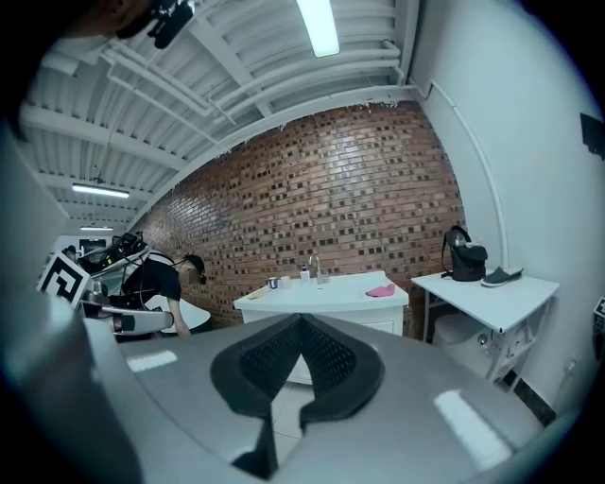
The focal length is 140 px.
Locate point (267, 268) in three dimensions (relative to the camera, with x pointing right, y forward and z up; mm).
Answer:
(-346, 1352, -258)

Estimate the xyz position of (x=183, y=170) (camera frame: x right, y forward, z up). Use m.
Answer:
(-1.985, 1.835, 1.199)

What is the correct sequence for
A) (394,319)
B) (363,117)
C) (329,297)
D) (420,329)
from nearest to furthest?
(394,319), (329,297), (420,329), (363,117)

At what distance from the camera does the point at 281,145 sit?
4.361 feet

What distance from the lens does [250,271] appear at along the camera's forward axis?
1404 millimetres

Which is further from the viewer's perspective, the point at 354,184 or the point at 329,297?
the point at 354,184

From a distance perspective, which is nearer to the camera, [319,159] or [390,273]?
[390,273]

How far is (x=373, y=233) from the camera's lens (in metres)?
1.09

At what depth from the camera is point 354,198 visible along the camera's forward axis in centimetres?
113.2

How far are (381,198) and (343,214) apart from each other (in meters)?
0.35

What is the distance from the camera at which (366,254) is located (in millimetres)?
1101

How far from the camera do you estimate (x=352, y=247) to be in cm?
113.4

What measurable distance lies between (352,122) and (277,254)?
4.920 ft

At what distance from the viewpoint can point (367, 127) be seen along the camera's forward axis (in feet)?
3.57

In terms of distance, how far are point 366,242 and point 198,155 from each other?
112.62 inches

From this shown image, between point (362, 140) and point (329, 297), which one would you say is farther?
point (362, 140)

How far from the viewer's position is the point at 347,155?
1145 mm

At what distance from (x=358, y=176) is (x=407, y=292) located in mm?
1065

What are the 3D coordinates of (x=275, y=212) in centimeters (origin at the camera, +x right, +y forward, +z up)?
(-25.9, 132.9, 28.6)

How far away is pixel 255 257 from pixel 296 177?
2.872ft

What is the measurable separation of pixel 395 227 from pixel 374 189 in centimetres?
35.6

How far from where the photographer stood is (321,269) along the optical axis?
120.1 centimetres

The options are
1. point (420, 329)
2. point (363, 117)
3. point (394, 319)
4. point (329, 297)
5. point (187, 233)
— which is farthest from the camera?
point (187, 233)
